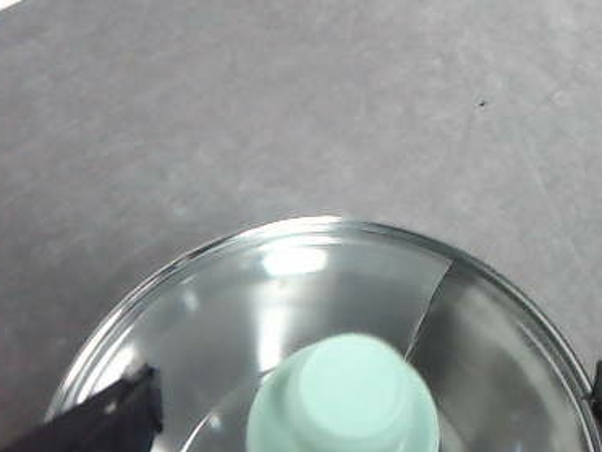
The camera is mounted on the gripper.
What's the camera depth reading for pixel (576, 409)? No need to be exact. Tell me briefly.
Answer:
Estimated at 215 mm.
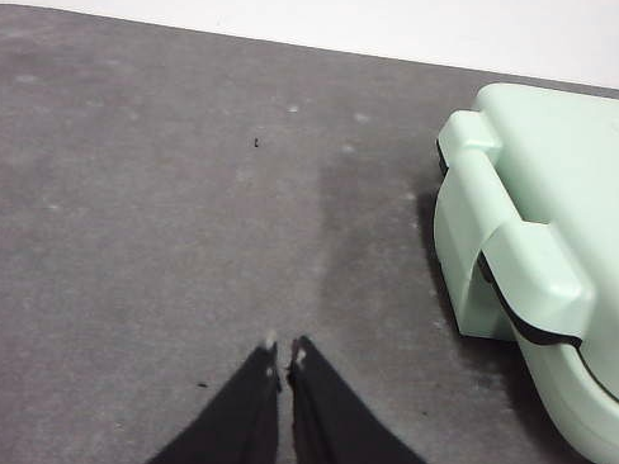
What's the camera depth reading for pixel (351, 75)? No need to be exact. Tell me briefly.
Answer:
Estimated at 627 mm.
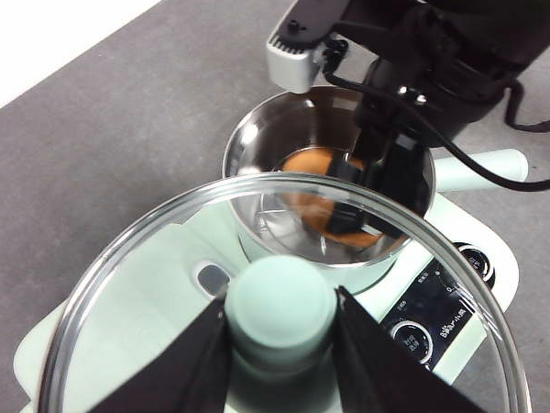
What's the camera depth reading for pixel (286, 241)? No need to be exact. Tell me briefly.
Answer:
Estimated at 302 mm.
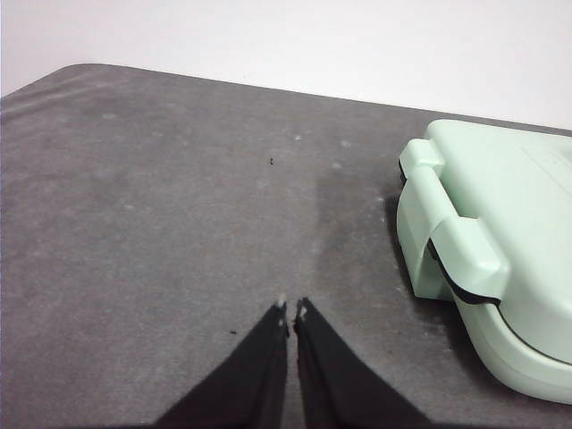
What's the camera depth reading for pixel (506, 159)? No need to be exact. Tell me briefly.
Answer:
Estimated at 317 mm.
